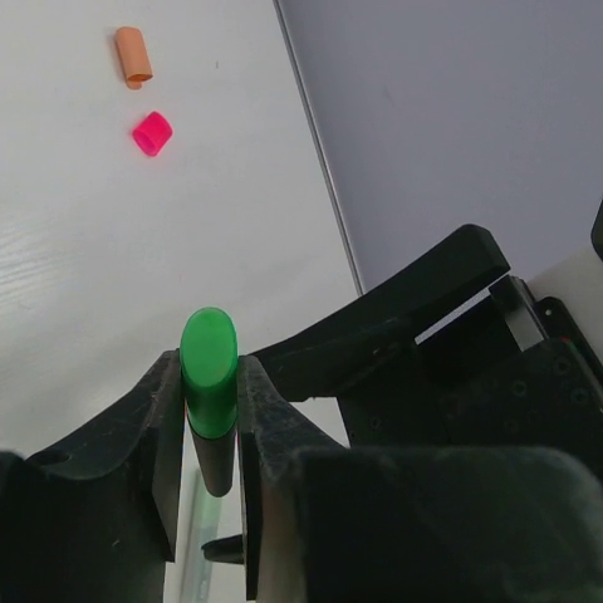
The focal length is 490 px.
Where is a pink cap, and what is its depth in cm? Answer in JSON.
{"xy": [153, 132], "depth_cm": 40.6}
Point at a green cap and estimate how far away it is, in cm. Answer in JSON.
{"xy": [209, 346], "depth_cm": 13.2}
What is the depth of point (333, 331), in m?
0.182
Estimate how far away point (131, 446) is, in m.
0.079
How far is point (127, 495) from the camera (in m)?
0.060
